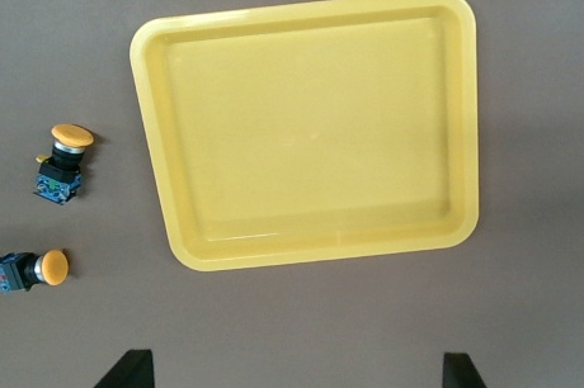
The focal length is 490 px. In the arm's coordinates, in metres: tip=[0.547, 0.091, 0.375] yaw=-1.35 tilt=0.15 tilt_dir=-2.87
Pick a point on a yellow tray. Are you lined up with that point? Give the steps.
Yellow tray: at (312, 127)
Where the gripper would land: (320, 149)
Error right in the picture ~ -0.007 m
Error up in the picture ~ 0.024 m
Picture right, in the arm's axes = (cos(yaw), sin(yaw)) = (cos(-1.35), sin(-1.35)) = (0.219, -0.976)
Picture up, in the arm's axes = (-sin(yaw), cos(yaw)) = (0.976, 0.219)
Move = error right * picture right + error up * picture up = -0.007 * (0.219, -0.976) + 0.024 * (0.976, 0.219) = (0.022, 0.012) m
Target = tip + move = (0.547, 0.091) + (0.022, 0.012) = (0.569, 0.103) m
Distance to move = sqrt(0.022**2 + 0.012**2) = 0.025 m
Lined up (within 0.02 m)? 0.025 >= 0.02, so no
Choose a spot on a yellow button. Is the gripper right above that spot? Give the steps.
Yellow button: at (73, 136)
Where the gripper would land: (320, 149)
Error right in the picture ~ -0.250 m
Error up in the picture ~ 0.021 m
Picture right, in the arm's axes = (cos(yaw), sin(yaw)) = (cos(-1.35), sin(-1.35)) = (0.219, -0.976)
Picture up, in the arm's axes = (-sin(yaw), cos(yaw)) = (0.976, 0.219)
Move = error right * picture right + error up * picture up = -0.250 * (0.219, -0.976) + 0.021 * (0.976, 0.219) = (-0.034, 0.249) m
Target = tip + move = (0.547, 0.091) + (-0.034, 0.249) = (0.513, 0.340) m
Distance to move = sqrt((-0.034)**2 + 0.249**2) = 0.251 m
Lined up (within 0.02 m)? 0.251 >= 0.02, so no
